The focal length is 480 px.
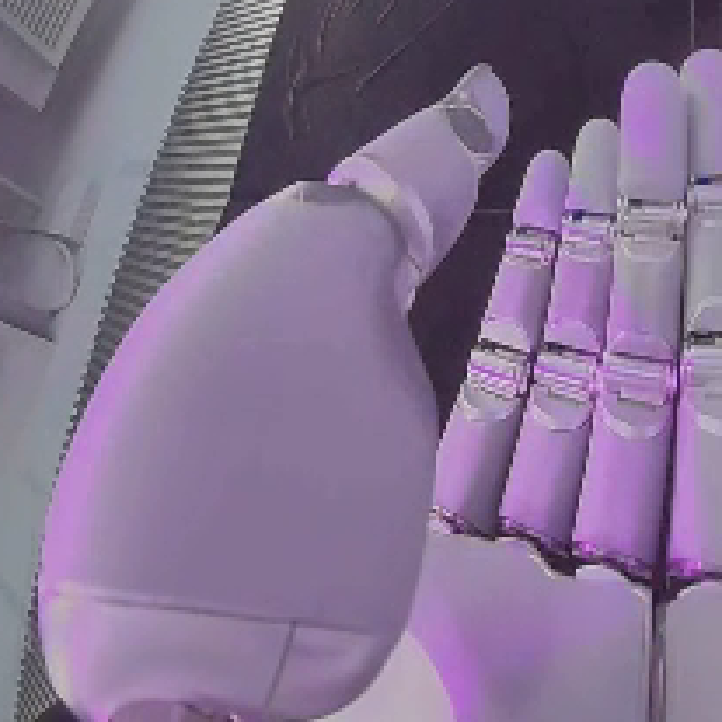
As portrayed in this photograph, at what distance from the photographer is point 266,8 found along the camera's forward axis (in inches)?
51.89

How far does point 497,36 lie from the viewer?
2.818 ft

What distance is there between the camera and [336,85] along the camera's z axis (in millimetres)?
1076

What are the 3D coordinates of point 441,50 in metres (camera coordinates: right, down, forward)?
(0.171, -0.537, 0.928)

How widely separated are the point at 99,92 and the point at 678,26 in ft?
6.862

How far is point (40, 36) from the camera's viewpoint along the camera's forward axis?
5.120 feet

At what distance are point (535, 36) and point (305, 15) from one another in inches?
27.59

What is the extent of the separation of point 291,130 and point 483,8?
528 mm

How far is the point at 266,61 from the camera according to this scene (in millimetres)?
1255

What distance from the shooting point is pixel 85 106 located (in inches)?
68.50

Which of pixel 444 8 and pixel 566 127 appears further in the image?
pixel 444 8

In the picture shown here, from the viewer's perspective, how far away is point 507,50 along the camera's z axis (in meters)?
0.841

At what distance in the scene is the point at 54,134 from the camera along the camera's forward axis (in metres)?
1.715

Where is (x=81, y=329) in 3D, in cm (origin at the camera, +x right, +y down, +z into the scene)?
(-95.1, -5.6, 148.1)

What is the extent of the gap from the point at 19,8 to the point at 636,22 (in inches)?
85.29

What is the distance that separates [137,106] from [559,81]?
1615 mm

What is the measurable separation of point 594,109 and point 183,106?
1.277 m

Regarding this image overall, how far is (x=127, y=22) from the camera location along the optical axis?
1795 millimetres

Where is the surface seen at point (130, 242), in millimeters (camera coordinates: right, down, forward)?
(-742, -281, 1414)
